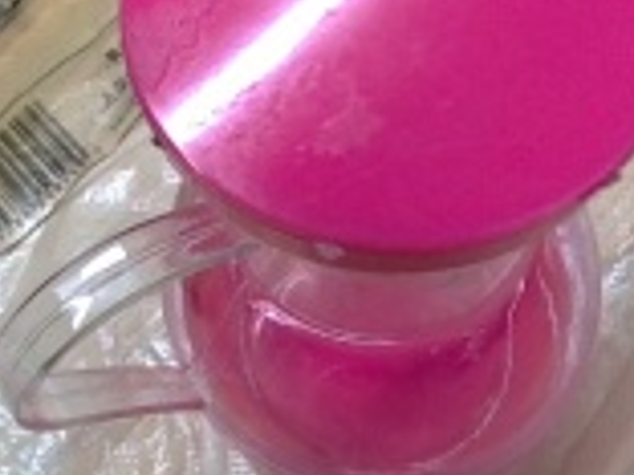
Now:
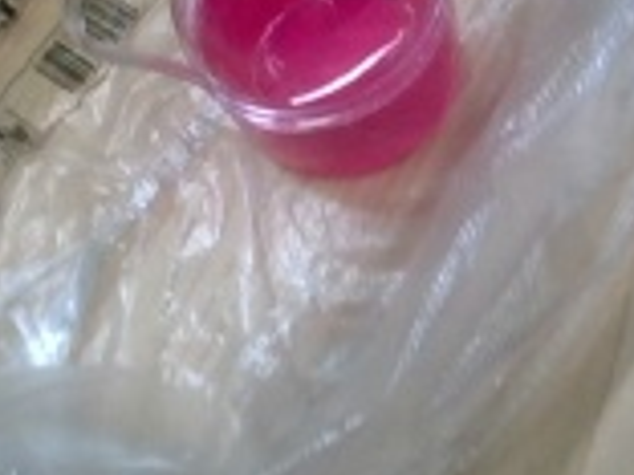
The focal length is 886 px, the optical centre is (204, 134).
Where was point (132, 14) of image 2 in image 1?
[78, 156]
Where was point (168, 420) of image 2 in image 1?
out of view
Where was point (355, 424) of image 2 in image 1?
out of view
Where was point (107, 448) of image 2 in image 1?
out of view
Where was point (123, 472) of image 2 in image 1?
out of view
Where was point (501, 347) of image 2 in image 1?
out of view
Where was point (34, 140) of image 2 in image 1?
out of view
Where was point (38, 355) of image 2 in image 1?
out of view
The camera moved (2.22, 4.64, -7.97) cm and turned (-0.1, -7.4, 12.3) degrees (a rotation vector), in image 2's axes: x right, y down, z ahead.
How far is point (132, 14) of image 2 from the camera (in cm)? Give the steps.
In image 1: (78, 156)
Lens distortion: small
Corrected for the turn = (78, 156) rotated by (0.1, 7.4, -12.3) degrees = (200, 168)
Disparity in y = 168 - 14 = 154 px
Pixels from centre = 168 - 134 = 34 px
Depth = (focal length * move down - pixels from centre * move ahead) / disparity = (886 * 4.64 - 34 * (-7.97)) / 154 = (4111.04 - (-270.98)) / 154 = 4382.02 / 154 = 28.5 cm
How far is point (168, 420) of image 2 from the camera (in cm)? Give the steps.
In image 1: out of view, so can't triangulate
Depth by eye: about 22.2 cm
